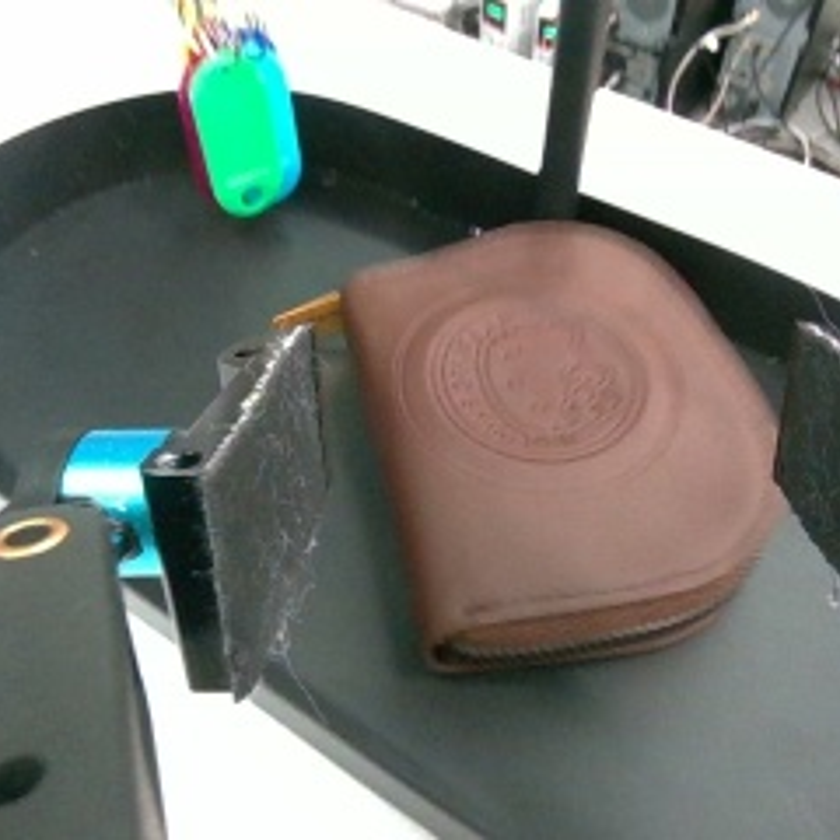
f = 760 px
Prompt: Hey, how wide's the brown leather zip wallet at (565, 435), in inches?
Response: 3.3 inches

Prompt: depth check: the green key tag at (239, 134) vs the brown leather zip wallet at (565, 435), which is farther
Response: the green key tag

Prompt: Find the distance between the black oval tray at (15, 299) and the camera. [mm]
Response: 217 millimetres

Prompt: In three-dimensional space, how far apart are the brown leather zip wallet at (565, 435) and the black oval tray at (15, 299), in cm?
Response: 16.7 centimetres

